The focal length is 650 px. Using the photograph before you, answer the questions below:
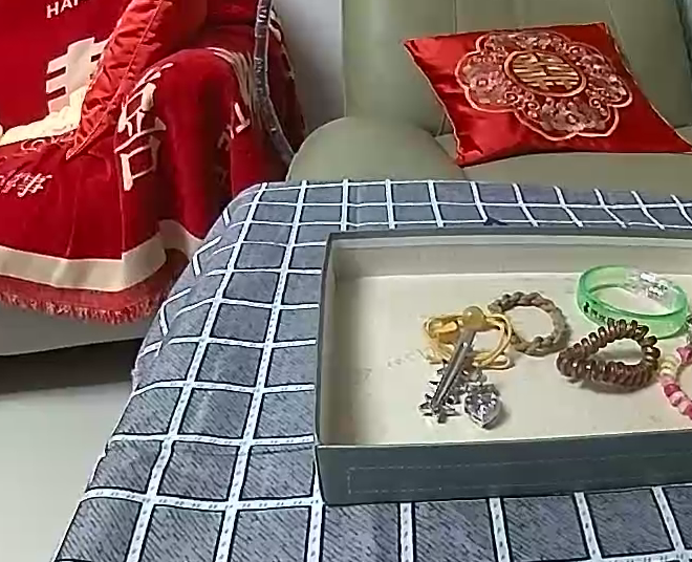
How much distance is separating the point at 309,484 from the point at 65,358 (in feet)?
4.118

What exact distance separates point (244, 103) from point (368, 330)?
0.687 m

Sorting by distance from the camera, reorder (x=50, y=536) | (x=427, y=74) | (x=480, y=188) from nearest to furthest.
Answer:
(x=480, y=188) → (x=50, y=536) → (x=427, y=74)

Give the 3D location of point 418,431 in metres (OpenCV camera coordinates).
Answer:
(0.035, 0.071, 0.302)

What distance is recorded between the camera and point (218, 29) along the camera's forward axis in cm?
133.5

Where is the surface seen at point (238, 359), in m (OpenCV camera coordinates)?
(-0.063, 0.045, 0.372)

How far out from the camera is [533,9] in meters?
1.248

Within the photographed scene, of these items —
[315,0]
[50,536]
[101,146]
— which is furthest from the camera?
[315,0]

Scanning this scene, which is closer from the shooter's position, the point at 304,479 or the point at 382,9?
the point at 304,479

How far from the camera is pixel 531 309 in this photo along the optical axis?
1.294 ft

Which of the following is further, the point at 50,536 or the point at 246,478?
the point at 50,536

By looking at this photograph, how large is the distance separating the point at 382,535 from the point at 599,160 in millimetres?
843

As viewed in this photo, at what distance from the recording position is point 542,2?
4.106 feet

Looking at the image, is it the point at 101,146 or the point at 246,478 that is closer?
the point at 246,478

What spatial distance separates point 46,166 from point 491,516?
1.061 meters

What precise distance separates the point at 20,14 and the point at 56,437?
1.059 meters

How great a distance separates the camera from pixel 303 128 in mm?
1788

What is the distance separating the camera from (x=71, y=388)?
1.273 m

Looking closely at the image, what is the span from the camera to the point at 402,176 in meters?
0.827

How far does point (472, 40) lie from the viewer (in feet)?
3.760

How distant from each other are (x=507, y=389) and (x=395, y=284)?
128 mm

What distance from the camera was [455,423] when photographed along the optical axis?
1.002ft

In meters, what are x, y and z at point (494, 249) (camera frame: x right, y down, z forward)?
(0.100, -0.024, 0.435)
